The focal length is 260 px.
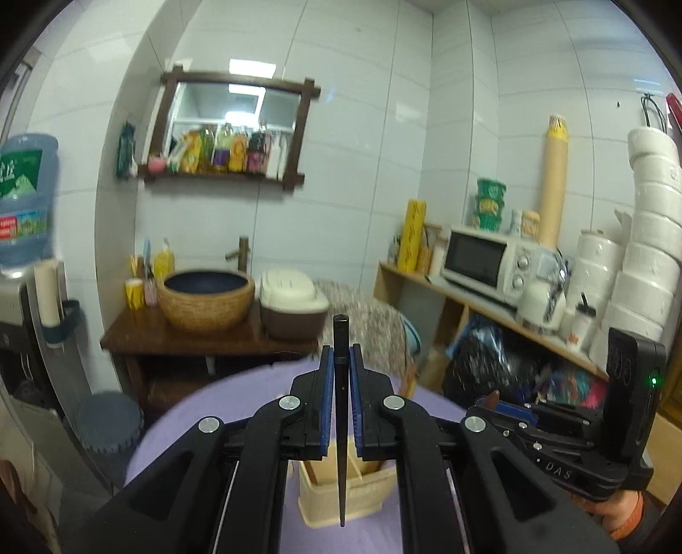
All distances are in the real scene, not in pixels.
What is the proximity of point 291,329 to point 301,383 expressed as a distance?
0.749m

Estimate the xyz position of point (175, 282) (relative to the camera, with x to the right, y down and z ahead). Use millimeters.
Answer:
(-651, -14, 875)

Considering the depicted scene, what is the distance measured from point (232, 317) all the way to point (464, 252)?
37.29 inches

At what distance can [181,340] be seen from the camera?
0.713 meters

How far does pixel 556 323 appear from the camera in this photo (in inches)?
24.01

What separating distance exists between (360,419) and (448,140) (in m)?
1.491

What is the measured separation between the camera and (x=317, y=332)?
2.911ft

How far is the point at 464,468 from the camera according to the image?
0.053 metres

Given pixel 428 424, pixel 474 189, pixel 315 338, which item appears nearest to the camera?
pixel 428 424

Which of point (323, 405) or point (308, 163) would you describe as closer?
point (323, 405)

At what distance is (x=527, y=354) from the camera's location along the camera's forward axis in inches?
28.07

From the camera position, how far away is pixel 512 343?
0.770 meters

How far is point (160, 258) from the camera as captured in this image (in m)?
0.916

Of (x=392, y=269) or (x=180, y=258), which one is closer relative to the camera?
(x=180, y=258)

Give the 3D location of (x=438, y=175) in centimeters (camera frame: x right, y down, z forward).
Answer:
(52.5, -60.2, 126.4)

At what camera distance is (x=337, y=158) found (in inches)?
46.56

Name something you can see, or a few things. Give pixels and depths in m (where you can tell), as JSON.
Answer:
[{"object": "cream utensil holder", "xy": [332, 498], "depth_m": 0.244}, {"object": "basket basin", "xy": [204, 298], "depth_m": 0.725}, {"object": "black chopstick", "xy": [341, 426]}, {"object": "wooden stand", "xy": [178, 336], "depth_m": 0.730}, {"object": "microwave", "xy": [481, 264], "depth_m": 0.945}, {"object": "rice cooker", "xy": [290, 307], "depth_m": 0.787}]

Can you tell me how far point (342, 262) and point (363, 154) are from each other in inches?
22.77
